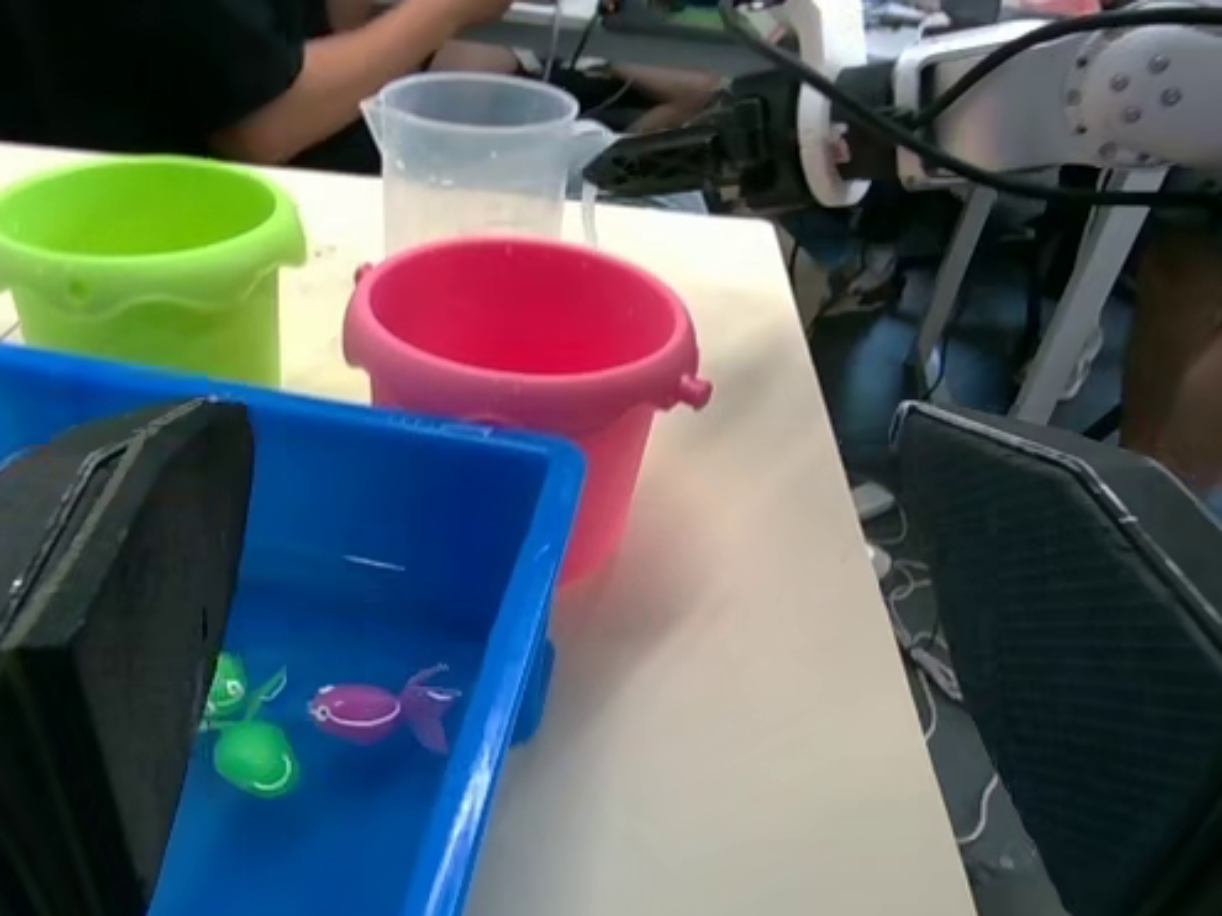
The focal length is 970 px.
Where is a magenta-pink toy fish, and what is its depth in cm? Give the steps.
Location: (351, 712)
Edges: (318, 694), (448, 710)
Apparent size = √((448 - 318)² + (710 - 694)²) = 131 px
Physical size ≈ 3.6 cm
Depth = focal length × physical size / apparent size = 970 × 3.6 / 131 = 26.7 cm
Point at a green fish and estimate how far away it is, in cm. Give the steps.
Location: (253, 756)
Edges: (213, 759), (295, 759)
Apparent size = 295 - 213 = 82 px
Physical size ≈ 2.0 cm
Depth = focal length × physical size / apparent size = 970 × 2.0 / 82 = 23.7 cm
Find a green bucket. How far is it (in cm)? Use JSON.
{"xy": [208, 250], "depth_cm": 33.0}
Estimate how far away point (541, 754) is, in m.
0.274
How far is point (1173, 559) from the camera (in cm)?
6.4
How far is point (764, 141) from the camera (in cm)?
40.4
